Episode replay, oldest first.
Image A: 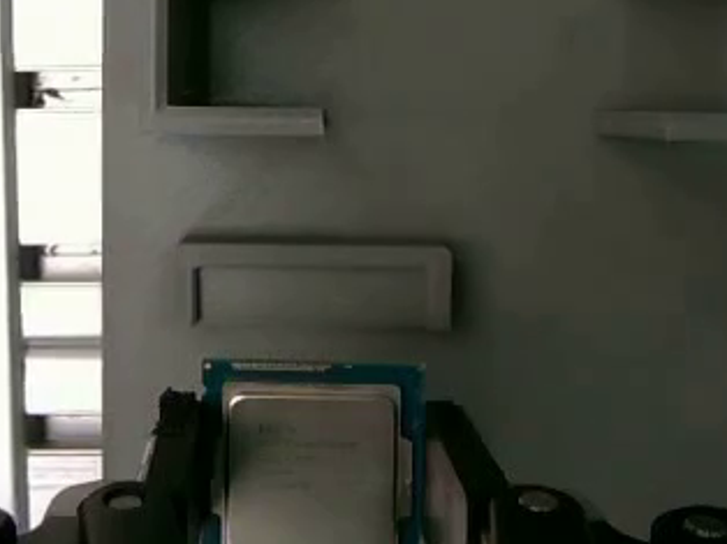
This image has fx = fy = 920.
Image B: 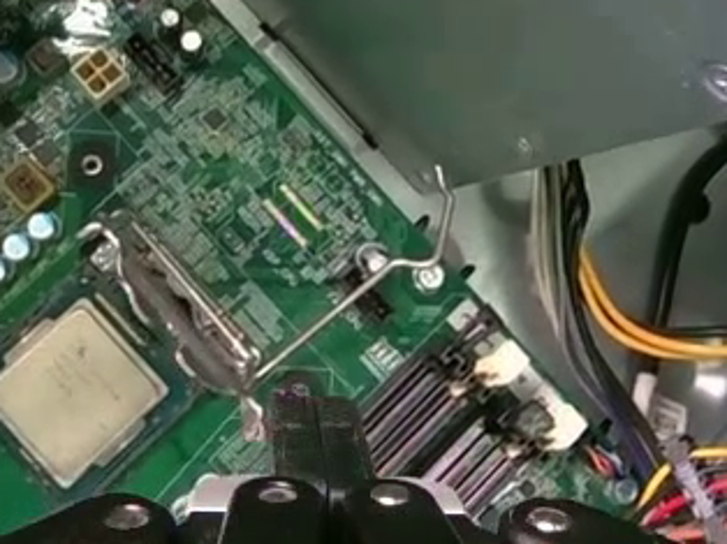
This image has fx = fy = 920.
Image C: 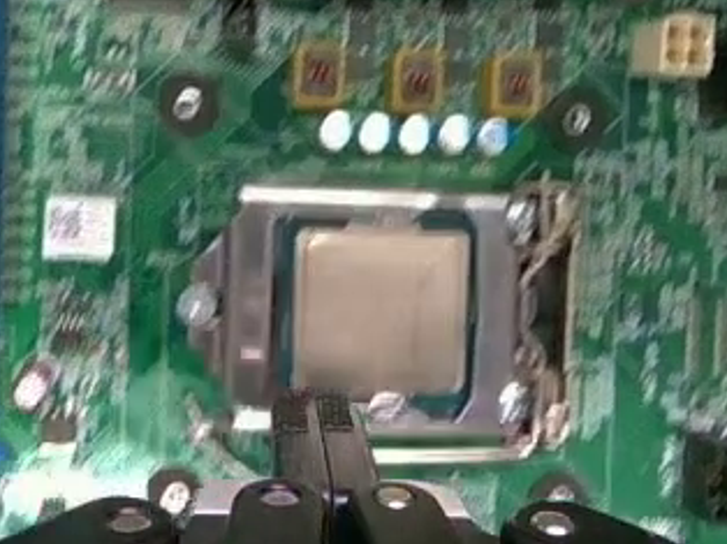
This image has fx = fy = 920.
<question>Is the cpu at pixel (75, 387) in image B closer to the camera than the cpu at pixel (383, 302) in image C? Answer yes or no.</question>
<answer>No.</answer>
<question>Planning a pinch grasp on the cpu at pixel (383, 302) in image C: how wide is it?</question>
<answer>3.3 centimetres.</answer>
